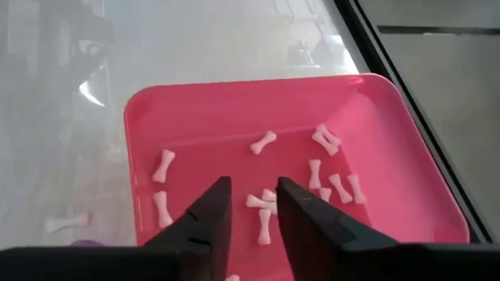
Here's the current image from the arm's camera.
Would you say the pink bin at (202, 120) is less than 0.2 meters from the gripper's fingertips?
yes

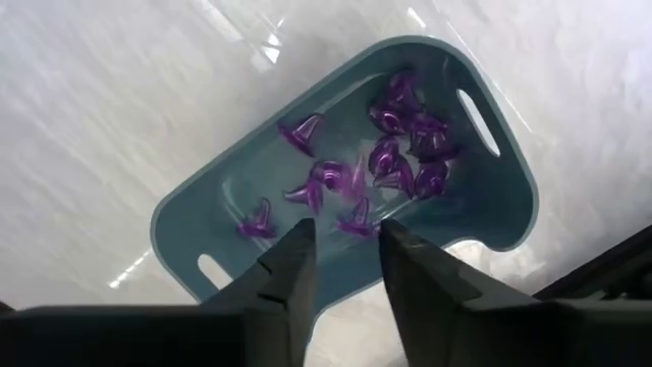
Would you say the blue bin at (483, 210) is less than 0.2 meters from the gripper's fingertips?
yes

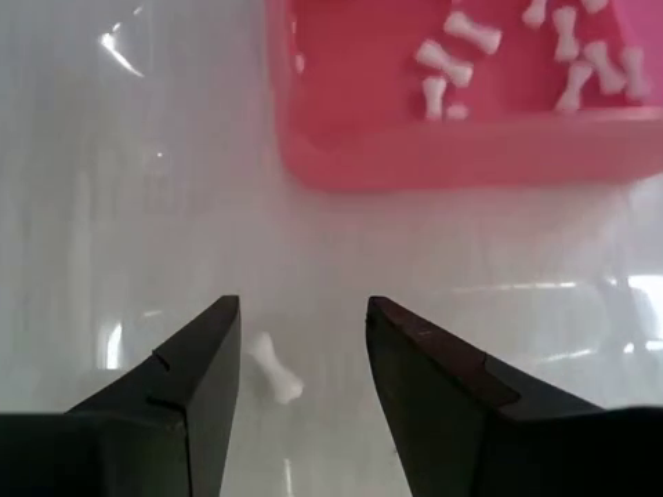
Would you say the small white bone at (433, 55) is less than 0.07 meters from the gripper's fingertips?
no

